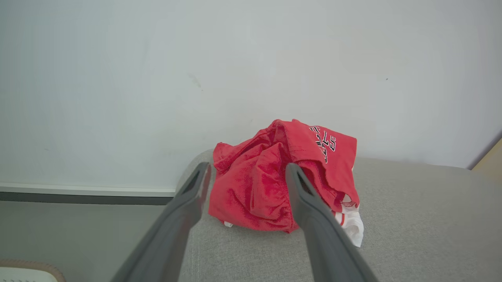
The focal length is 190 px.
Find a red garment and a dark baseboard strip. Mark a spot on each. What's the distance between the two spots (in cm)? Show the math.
Red garment: at (250, 205), depth ≈ 22.1 cm
Dark baseboard strip: at (147, 201), depth ≈ 62.5 cm
Offset across the image ≈ 35.3 cm
Depth offset = 62.5 - 22.1 = 40.4 cm
Distance = √(offset across the image² + depth offset²) = √(35.3² + 40.4²) = 53.6 cm
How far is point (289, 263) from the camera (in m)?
0.212
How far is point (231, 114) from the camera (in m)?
0.511
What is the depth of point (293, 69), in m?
0.473
